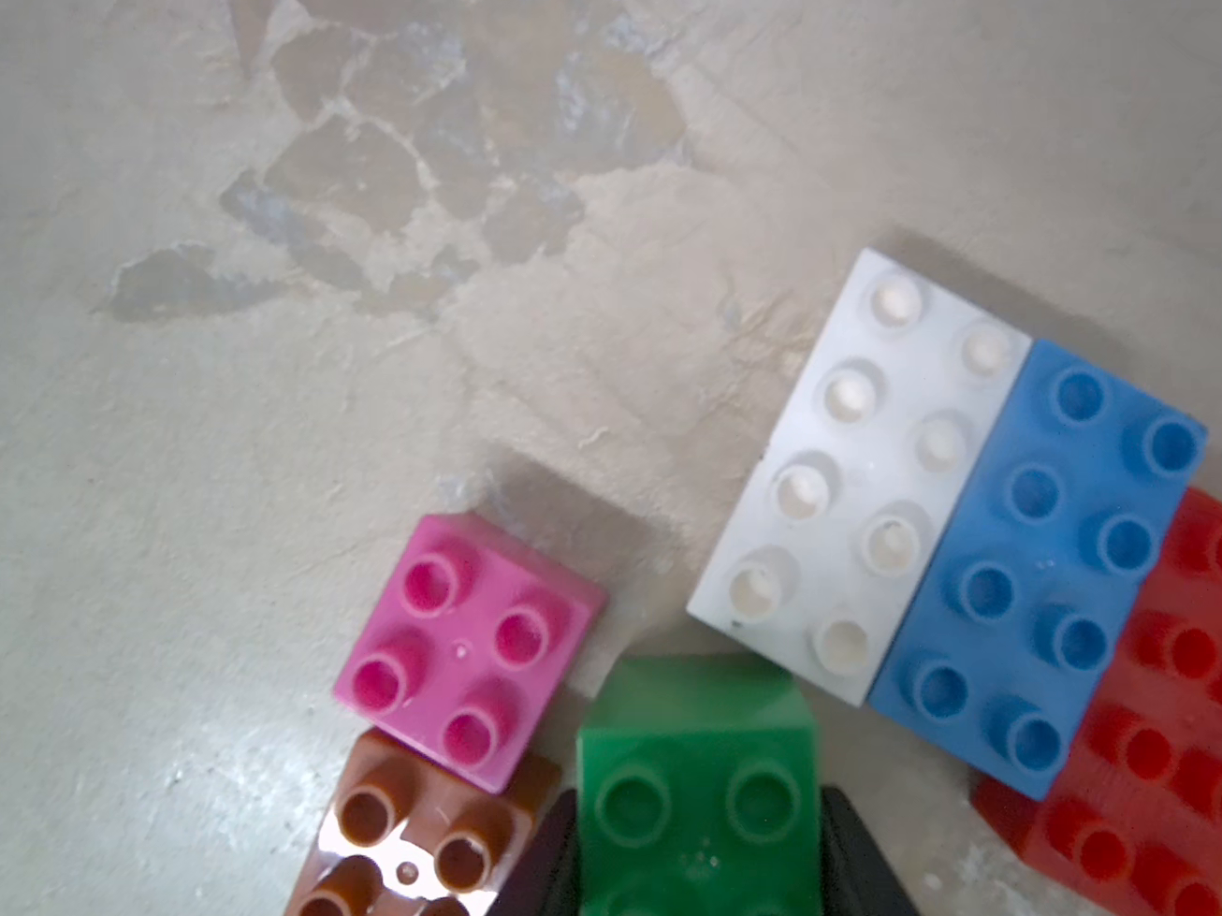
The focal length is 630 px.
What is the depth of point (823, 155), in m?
0.126
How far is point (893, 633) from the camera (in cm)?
10.6
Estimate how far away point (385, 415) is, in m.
0.124
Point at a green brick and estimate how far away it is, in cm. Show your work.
Location: (703, 910)
Edges: (579, 826), (818, 818)
Apparent size = √((818 - 579)² + (826 - 818)²) = 239 px
Physical size ≈ 3.2 cm
Distance from the camera = focal length × physical size / apparent size = 630 × 3.2 / 239 = 8.4 cm
